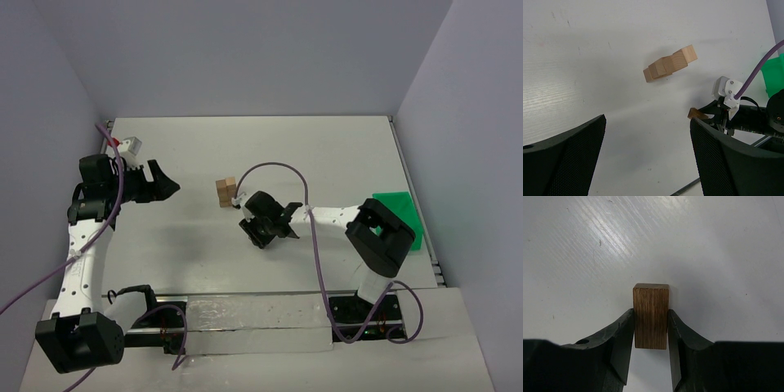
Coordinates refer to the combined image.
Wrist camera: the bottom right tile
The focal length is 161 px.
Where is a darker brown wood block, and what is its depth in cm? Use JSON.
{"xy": [650, 298], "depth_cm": 13.0}
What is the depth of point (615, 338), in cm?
8.3
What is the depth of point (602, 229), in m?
0.131
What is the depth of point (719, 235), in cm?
12.5
